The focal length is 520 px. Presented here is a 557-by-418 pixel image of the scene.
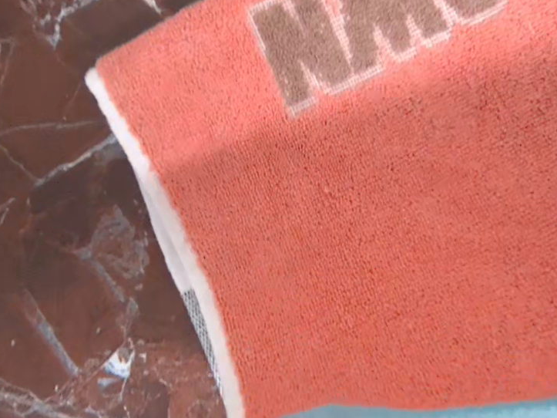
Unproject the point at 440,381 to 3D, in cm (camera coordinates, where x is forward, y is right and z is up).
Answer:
(18.5, 5.8, -5.7)

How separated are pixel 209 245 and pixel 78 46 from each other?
0.299 feet

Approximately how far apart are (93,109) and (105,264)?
57 millimetres

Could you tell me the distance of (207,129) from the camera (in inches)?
7.77

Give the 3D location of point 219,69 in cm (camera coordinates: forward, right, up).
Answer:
(19.6, -2.2, 4.9)

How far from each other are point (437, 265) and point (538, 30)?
0.09m

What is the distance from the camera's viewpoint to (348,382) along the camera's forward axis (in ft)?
0.61

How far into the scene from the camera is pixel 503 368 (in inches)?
7.25

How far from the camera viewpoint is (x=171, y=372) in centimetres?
20.0

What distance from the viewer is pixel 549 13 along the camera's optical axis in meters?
0.19

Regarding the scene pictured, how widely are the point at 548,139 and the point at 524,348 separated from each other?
0.234 ft

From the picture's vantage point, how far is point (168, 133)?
0.20 metres

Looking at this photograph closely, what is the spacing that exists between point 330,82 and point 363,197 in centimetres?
4.2

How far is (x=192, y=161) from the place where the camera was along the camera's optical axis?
0.647 ft

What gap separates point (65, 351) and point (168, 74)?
10.7cm

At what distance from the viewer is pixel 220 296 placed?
195mm

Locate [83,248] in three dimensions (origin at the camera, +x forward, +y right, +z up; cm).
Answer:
(20.4, -7.6, -1.5)

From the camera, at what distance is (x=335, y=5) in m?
0.19
